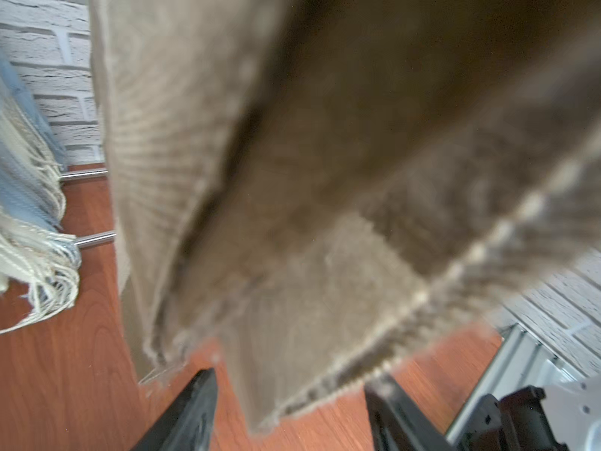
Question: Could you estimate how far the spot at pixel (x=392, y=430) is from the camera in centimeters?
Answer: 7.0

Question: Range to the spot at pixel (x=469, y=390) in centimeters?
Answer: 40.3

Question: Estimate how far from the lens the spot at pixel (x=67, y=24) is. I need it in centimeters.
Answer: 40.5

Question: what depth is the spot at pixel (x=590, y=419) at
I need it in centimeters.
Answer: 21.5

Question: how far away is the spot at pixel (x=403, y=398) from the camera in this shot
I need it in centimeters.
Answer: 7.3

Question: Depth-wise, which is further back, the spot at pixel (x=527, y=327) or the spot at pixel (x=2, y=149)?
Answer: spot at pixel (x=527, y=327)

